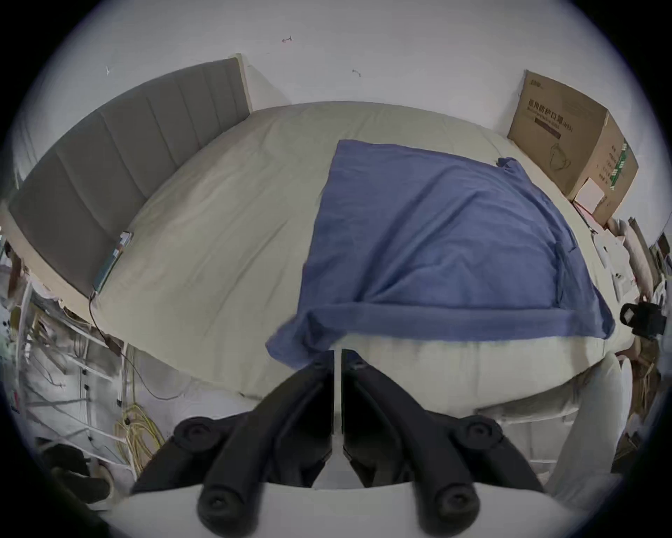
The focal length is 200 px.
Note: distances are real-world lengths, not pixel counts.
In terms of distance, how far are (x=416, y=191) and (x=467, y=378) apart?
0.295m

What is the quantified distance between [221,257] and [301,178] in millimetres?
203

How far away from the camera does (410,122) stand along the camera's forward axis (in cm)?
56.5

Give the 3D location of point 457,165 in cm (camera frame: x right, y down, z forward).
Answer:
(29.4, -25.3, 38.2)

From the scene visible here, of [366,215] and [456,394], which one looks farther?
[366,215]

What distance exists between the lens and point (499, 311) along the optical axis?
0.184 meters

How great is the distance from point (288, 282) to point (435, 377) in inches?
7.41

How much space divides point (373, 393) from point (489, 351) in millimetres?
189

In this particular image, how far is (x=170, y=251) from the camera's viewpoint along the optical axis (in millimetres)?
264

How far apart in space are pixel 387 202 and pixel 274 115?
785 millimetres

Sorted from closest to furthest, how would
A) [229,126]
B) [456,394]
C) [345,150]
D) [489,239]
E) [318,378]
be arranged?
[318,378]
[456,394]
[489,239]
[345,150]
[229,126]

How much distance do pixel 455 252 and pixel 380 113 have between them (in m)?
0.713

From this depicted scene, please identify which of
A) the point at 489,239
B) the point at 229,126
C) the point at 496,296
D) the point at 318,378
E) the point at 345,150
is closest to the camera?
the point at 318,378

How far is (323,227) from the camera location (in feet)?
0.885

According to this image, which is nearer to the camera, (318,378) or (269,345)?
(318,378)

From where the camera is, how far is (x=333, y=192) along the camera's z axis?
313 millimetres

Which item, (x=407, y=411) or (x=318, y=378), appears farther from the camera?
(x=318, y=378)

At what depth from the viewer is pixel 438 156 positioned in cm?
40.2

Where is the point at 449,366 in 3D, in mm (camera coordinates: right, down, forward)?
(114, 97, 165)

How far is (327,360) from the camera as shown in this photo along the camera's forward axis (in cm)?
9.7

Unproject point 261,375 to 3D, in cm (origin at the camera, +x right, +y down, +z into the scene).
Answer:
(-7.3, 10.3, 16.9)

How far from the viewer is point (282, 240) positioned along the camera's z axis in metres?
0.260

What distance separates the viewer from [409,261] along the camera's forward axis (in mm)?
231
